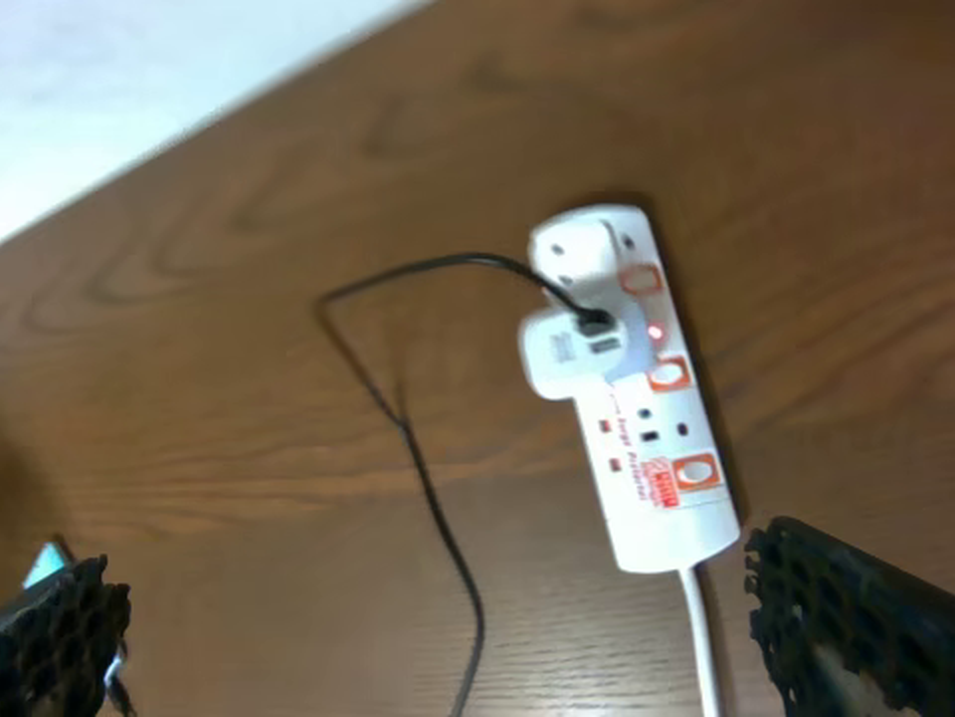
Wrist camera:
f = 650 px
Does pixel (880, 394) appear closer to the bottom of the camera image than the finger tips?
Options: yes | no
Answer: no
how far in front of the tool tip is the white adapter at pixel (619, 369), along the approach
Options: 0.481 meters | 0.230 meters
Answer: 0.230 meters
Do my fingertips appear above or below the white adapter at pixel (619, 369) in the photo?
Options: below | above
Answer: below
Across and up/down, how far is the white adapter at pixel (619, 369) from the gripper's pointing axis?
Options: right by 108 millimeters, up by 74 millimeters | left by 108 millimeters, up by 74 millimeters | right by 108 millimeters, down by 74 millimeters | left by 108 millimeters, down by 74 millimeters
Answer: right by 108 millimeters, down by 74 millimeters
